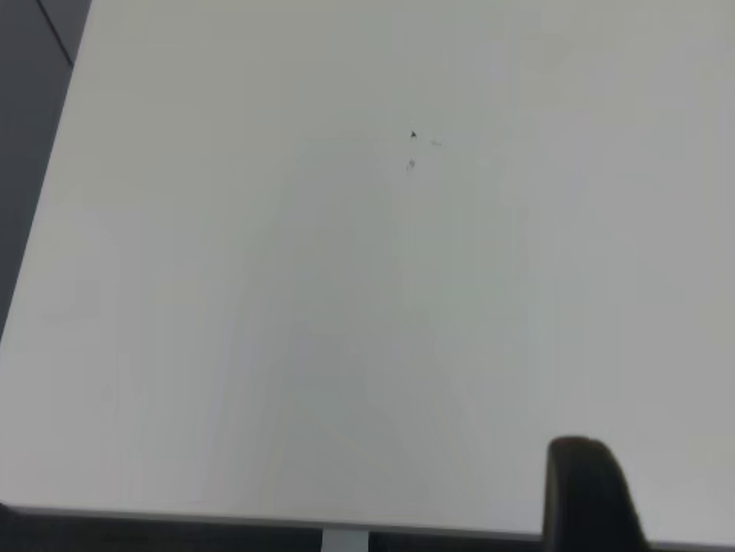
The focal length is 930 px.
how much behind the spot at pixel (680,286) is the spot at pixel (393,8) Answer: 10.6 centimeters.
What distance is the spot at pixel (239,353) from the camera at? Answer: 51.2 centimeters.
how far the spot at pixel (3,416) from the spot at pixel (280,66) Answer: 26.7 centimeters.
distance camera the spot at pixel (280,66) Answer: 60.2 centimeters.
Tell me if the spot at pixel (135,279) is nearer to the camera than 30 centimeters. Yes or no? Answer: No.
